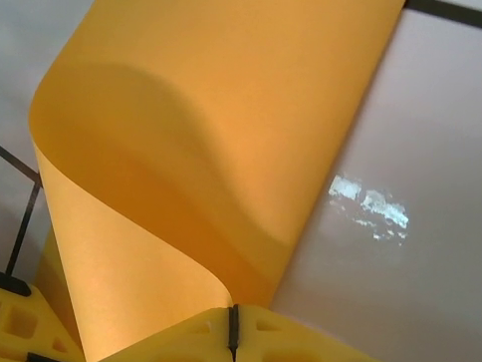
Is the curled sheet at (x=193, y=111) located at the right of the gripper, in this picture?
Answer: No
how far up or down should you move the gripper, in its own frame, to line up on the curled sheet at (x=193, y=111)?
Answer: Up: 4 cm
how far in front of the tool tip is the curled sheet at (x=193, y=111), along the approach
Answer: 3 cm
